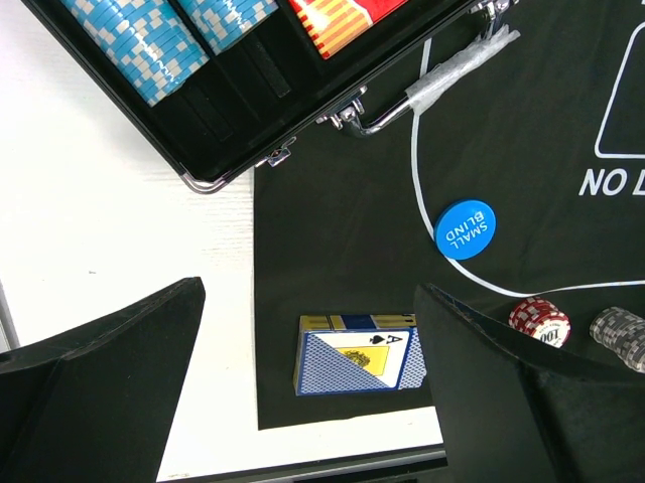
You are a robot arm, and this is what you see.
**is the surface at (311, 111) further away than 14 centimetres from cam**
Yes

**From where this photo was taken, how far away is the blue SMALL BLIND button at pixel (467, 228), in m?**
Approx. 0.308 metres

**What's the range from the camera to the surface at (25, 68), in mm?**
Approx. 214 millimetres

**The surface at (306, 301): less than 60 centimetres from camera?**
Yes

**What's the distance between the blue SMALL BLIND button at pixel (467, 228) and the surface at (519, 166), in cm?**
Approx. 6.1 centimetres

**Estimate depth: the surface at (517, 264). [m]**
Approx. 0.339 metres

